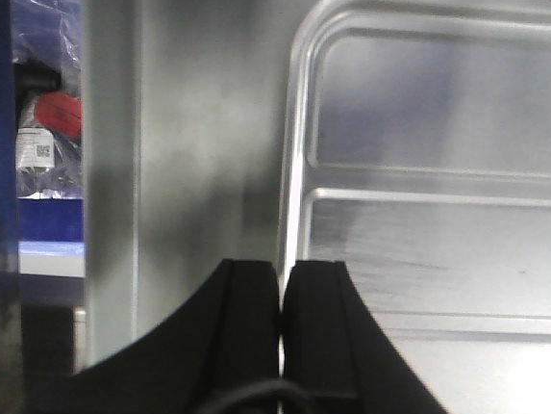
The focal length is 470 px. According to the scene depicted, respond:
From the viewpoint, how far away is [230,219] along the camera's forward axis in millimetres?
154

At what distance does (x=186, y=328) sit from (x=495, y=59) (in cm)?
11.8

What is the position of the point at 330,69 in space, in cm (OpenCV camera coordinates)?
(1.6, -4.0, 14.0)

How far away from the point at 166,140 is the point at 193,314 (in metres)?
0.073

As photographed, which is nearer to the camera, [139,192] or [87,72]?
[87,72]

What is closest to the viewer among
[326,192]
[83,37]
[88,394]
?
[88,394]

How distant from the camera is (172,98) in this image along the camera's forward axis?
0.145 m

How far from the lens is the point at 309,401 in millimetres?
71

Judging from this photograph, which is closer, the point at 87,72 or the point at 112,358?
the point at 112,358

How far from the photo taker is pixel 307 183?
0.148 m

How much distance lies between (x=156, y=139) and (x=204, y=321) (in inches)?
3.02

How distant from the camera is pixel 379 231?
153 millimetres

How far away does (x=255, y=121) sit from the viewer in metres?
0.147

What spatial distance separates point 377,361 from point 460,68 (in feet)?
0.323

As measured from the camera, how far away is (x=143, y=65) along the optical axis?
14.2cm

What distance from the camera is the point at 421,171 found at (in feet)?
0.488

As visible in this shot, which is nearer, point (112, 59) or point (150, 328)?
point (112, 59)

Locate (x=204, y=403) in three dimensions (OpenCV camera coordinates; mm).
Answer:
(-10, 27, 67)

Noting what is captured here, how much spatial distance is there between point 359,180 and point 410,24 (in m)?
0.048

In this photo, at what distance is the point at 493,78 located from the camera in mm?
143

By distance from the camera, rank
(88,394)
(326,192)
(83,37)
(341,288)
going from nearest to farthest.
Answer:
(88,394), (341,288), (83,37), (326,192)

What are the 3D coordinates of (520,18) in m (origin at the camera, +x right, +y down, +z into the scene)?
(0.071, -0.054, 0.137)
